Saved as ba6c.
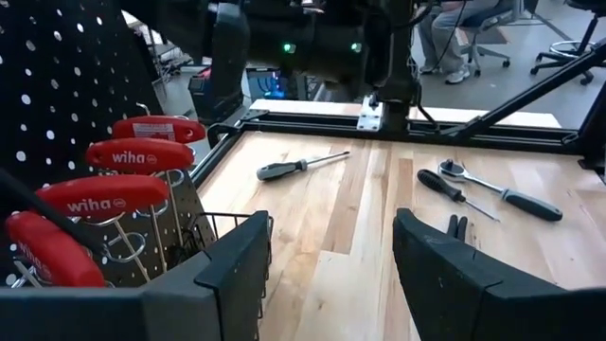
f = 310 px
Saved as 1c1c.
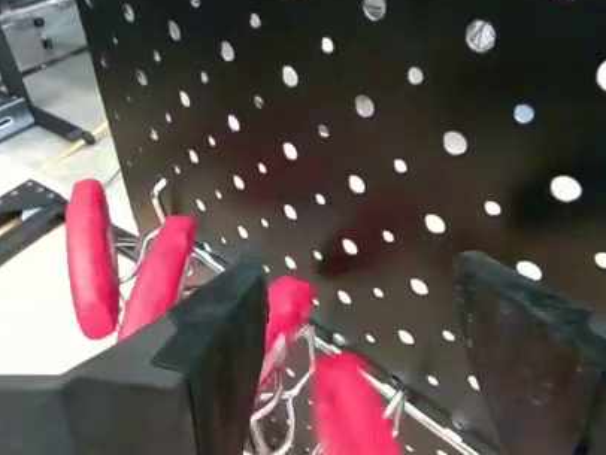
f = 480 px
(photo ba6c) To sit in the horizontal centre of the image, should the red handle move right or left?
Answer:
right
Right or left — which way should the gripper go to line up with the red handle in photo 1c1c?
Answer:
left
